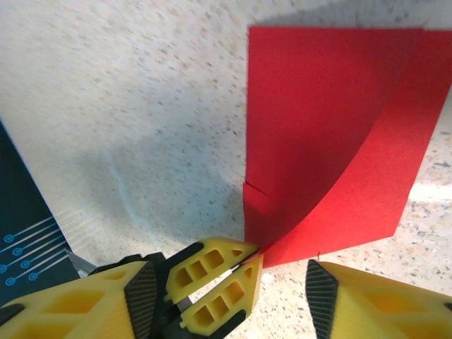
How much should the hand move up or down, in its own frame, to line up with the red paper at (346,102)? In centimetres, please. Up by 4.4 cm
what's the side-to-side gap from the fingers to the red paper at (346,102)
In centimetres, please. Right by 5.5 cm
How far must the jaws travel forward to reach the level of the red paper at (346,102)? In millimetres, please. 64 mm
